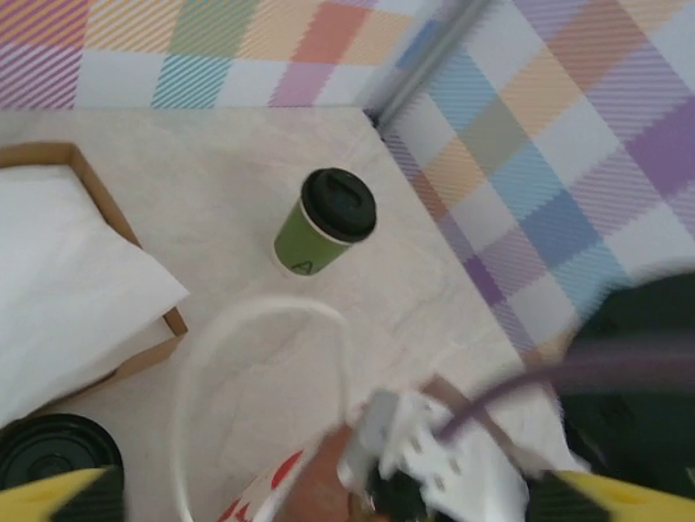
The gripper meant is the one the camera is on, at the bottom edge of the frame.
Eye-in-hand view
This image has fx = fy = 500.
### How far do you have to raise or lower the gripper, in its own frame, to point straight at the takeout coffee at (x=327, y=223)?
down 7.0cm

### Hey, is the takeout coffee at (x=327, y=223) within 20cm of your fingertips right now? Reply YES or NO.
NO

